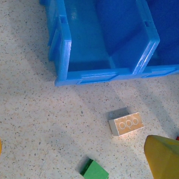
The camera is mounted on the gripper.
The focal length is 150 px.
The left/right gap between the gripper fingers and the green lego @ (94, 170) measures 3.9 cm to the right.
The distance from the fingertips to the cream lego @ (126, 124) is 21.8 cm.
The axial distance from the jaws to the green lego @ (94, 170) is 8.8 cm.
